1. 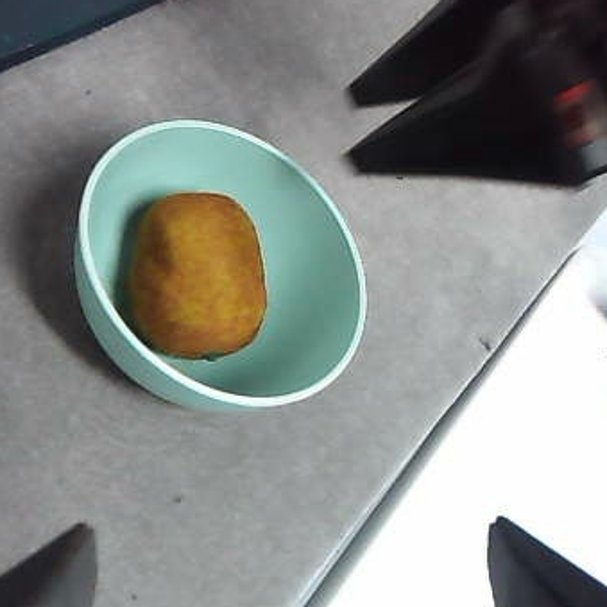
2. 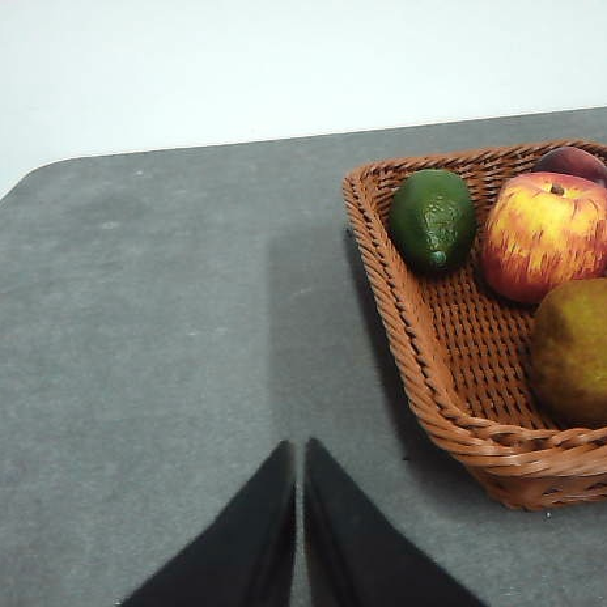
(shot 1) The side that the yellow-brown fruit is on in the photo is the left.
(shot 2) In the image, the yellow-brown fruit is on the right.
